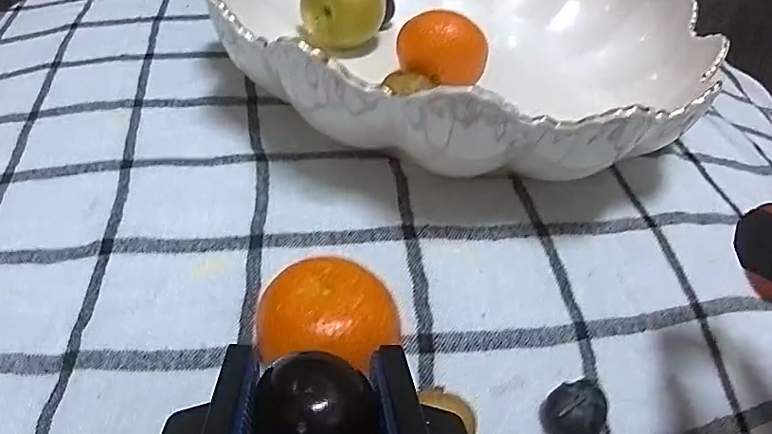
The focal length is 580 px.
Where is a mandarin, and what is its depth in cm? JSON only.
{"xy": [322, 303], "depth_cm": 16.8}
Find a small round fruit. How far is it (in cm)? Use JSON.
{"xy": [312, 406], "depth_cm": 10.2}
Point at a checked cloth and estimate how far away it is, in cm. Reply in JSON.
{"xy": [44, 269], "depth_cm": 21.5}
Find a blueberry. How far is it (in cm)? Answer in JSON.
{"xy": [575, 409], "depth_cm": 16.1}
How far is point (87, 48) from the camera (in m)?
0.35
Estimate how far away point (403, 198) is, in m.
0.25
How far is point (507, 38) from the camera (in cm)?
36.0
